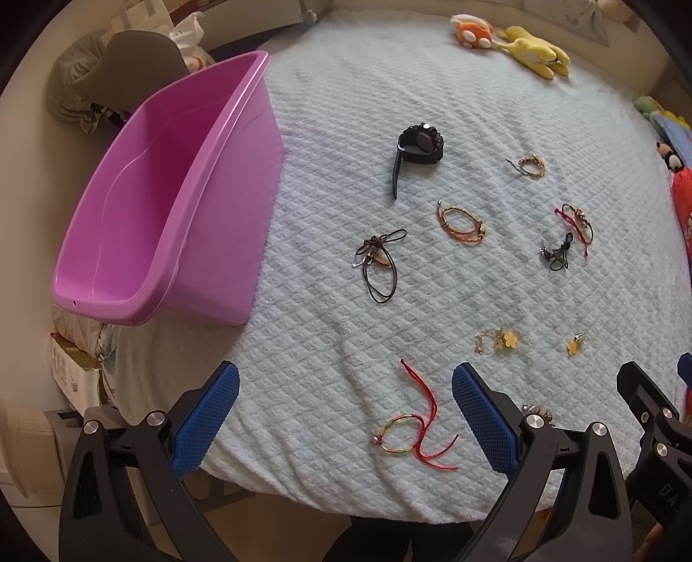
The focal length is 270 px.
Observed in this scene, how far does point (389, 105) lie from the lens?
39.9cm

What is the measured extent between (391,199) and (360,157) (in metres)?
0.091

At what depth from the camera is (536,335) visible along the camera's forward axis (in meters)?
0.260

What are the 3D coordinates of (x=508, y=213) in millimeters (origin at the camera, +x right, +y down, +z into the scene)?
(226, -105, 309)

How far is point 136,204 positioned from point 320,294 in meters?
0.329

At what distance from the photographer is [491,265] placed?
292mm

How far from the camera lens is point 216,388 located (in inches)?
3.49

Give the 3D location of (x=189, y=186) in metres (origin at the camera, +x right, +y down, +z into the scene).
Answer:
(-0.113, -0.074, 0.156)

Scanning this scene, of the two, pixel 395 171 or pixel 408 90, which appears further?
pixel 408 90

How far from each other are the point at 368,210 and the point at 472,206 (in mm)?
146

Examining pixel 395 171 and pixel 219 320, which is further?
pixel 395 171

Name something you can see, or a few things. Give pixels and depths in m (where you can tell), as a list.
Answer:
- coiled orange-gold braided bracelet (461, 223)
- dark brown leather cord bracelet (378, 263)
- pink plastic bin (142, 208): 0.317 m
- black wristwatch (417, 147): 0.353 m

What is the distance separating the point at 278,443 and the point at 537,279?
37.9cm

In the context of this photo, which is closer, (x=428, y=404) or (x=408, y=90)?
(x=428, y=404)

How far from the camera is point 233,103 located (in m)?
0.184

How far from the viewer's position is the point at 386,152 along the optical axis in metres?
0.365

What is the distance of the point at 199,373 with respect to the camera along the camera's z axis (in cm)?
30.3

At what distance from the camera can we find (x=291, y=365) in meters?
0.292
